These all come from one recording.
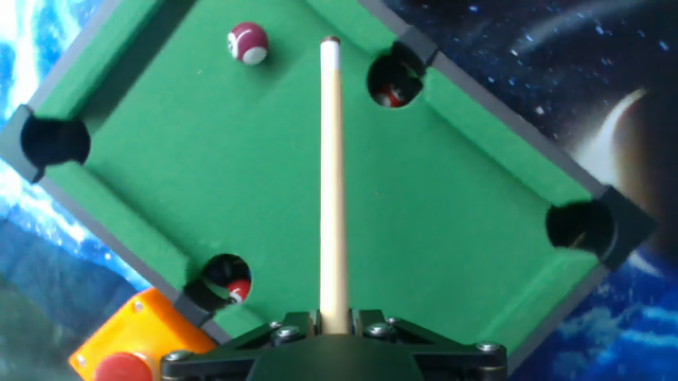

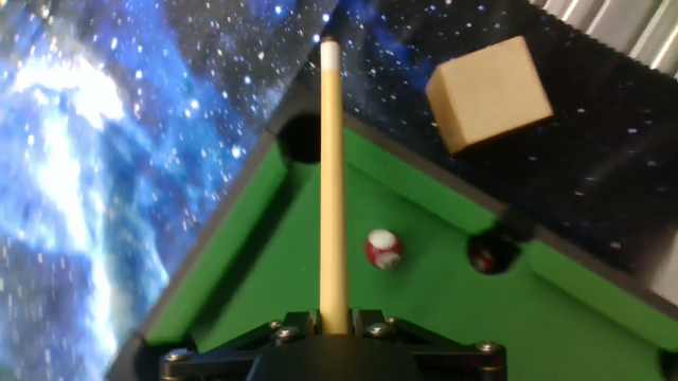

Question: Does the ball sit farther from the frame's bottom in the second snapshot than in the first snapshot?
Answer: no

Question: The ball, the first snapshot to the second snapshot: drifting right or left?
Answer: right

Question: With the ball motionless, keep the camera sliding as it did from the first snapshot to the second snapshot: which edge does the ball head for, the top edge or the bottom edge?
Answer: the bottom edge

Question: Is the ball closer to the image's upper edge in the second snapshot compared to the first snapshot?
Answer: no

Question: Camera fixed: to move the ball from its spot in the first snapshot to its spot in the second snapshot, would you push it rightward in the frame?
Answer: yes

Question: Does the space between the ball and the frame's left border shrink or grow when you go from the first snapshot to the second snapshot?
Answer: grow

